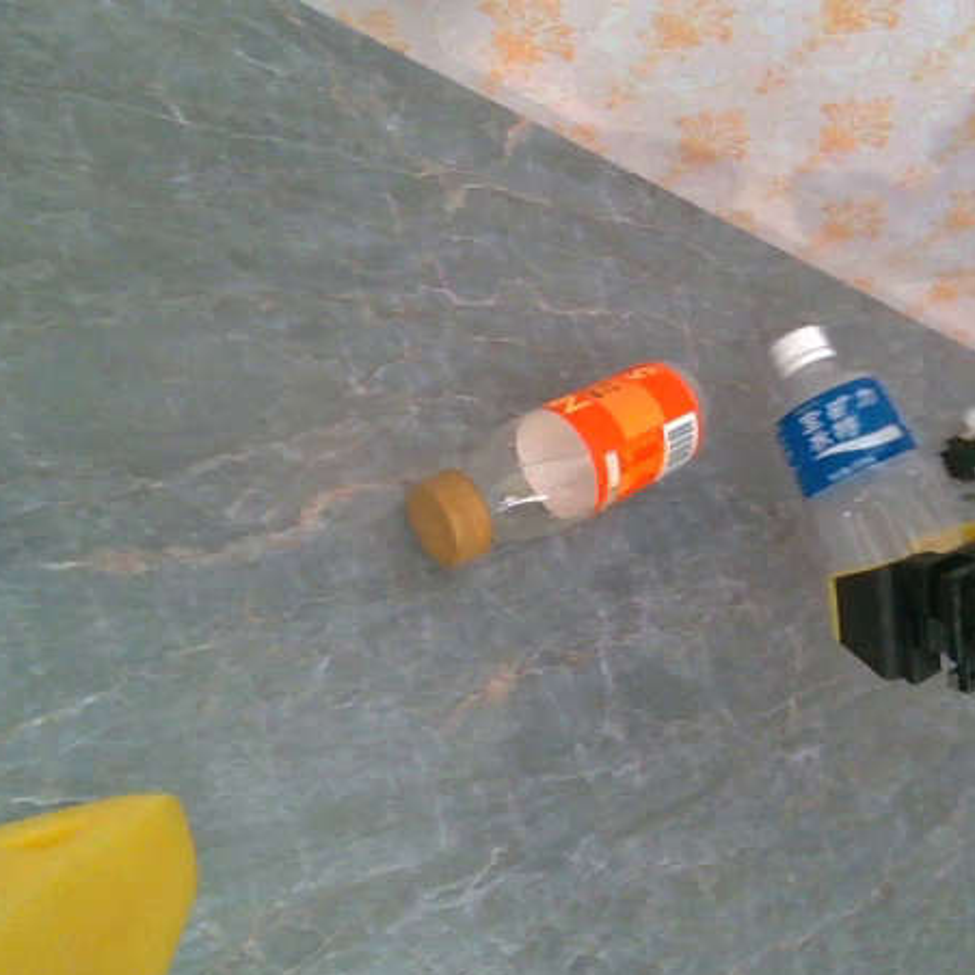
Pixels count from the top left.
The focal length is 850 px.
**Question:** Could you tell me whether the bottle seen at (576, 455) would fit into a gap 0.9in wide?
**Answer:** No.

**Question:** What depth would a depth sensor at the camera report for the bottle seen at (576, 455)? Reply in plain English.
**Answer:** The z-distance from the camera to the bottle seen at (576, 455) is 15.1in.

